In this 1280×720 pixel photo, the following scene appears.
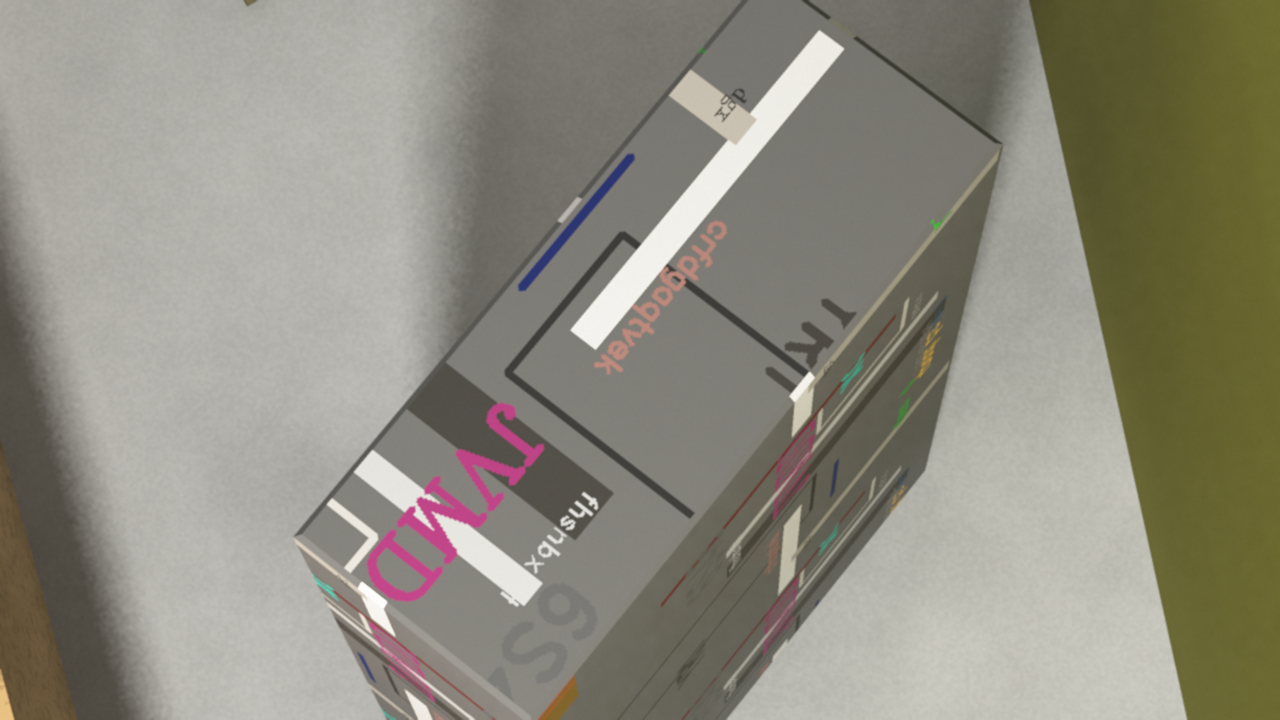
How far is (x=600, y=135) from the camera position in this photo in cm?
62.5

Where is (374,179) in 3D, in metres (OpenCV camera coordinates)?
(-0.045, -0.030, 0.624)

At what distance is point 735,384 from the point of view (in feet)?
1.432

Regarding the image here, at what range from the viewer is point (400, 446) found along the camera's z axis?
435 millimetres

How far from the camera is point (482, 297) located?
0.618 meters

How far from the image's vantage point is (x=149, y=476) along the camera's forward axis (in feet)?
2.005

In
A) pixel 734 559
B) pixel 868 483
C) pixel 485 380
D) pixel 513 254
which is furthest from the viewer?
pixel 513 254

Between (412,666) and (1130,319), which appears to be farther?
(1130,319)

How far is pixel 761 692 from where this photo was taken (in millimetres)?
600

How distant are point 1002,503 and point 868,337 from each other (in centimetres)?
15.9

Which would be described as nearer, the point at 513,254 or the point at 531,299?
the point at 531,299

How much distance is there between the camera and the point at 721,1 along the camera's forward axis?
63.1 cm

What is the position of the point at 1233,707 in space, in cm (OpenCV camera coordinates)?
(8.8, 5.2, 55.2)

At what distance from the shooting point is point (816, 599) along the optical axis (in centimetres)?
59.6

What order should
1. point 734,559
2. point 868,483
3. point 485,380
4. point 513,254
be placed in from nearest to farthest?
point 485,380 < point 734,559 < point 868,483 < point 513,254

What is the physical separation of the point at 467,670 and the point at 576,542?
2.0cm

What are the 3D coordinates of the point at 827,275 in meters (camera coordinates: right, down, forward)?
(0.022, -0.010, 0.440)

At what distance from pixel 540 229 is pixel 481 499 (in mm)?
191

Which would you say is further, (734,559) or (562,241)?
(734,559)

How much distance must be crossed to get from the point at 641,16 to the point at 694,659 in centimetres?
15.4

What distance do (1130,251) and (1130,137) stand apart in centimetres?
2.5

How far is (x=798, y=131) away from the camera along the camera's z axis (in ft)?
1.458

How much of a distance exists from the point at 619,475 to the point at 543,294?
2.4 centimetres
